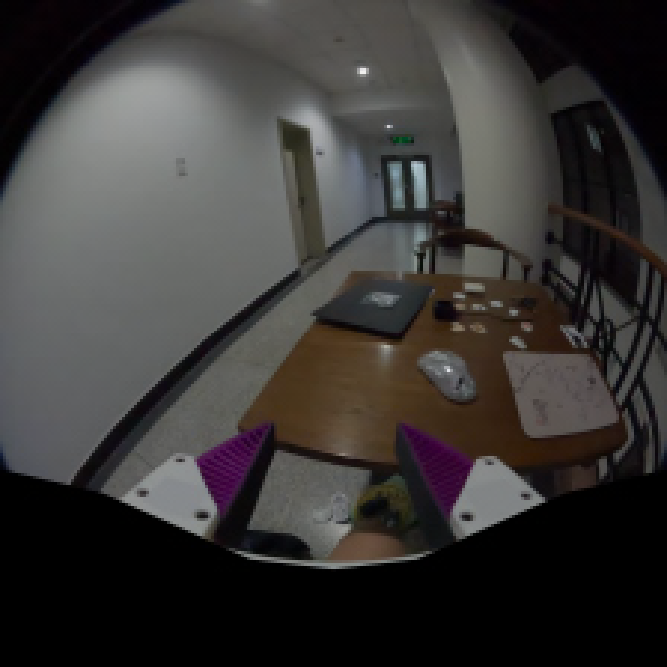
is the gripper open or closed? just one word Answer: open
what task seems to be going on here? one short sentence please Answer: someone seems to be using a hand-held gripper to handle or tidy the things on a table.
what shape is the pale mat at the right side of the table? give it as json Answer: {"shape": "rounded rectangle"}
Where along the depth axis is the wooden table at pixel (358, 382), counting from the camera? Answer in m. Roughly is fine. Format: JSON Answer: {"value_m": 0.44}
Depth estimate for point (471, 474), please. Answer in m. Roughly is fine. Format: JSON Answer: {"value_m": 0.08}
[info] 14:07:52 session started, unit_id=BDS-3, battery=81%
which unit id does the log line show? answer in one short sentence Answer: the unit id in the log is BDS-3.
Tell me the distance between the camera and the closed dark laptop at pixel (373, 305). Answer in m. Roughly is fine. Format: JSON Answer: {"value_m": 0.66}
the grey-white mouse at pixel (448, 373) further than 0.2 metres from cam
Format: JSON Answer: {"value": true}
